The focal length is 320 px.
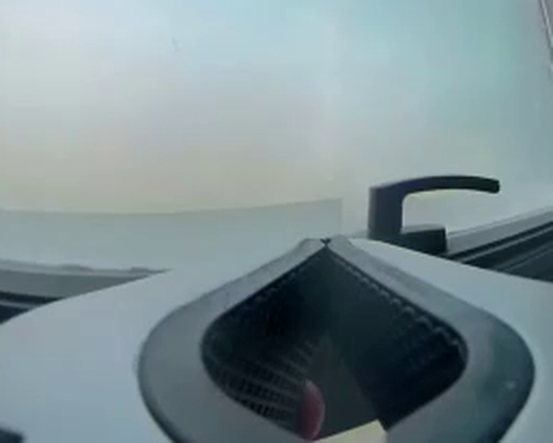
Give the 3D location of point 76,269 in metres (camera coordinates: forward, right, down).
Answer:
(0.220, -0.134, 0.040)

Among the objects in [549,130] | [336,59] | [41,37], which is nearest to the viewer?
[41,37]

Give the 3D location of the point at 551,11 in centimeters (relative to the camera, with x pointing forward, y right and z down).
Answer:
(32.7, 43.9, -29.1)

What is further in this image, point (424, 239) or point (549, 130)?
point (549, 130)

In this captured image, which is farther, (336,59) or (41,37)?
(336,59)

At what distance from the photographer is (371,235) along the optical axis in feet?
0.82

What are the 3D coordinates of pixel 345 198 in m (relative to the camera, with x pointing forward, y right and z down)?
(0.277, 0.058, -0.018)

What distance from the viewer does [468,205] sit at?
0.32 meters

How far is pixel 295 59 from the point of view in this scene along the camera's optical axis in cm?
24.6

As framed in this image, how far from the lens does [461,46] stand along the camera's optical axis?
0.30 metres

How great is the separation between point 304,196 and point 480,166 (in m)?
0.22

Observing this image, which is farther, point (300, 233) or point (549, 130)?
point (549, 130)

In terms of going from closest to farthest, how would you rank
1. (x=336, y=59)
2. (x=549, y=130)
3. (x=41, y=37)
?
(x=41, y=37)
(x=336, y=59)
(x=549, y=130)

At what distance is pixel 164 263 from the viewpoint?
243 mm

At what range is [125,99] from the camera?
0.710 feet

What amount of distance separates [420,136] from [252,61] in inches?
7.05

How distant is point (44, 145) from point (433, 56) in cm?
36.3

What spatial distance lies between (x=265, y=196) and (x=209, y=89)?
9.3 cm

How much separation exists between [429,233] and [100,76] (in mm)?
280

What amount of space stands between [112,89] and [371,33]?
0.23 metres

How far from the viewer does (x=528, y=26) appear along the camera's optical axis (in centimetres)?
33.3

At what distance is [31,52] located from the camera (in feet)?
0.62

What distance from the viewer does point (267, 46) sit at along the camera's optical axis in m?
0.24
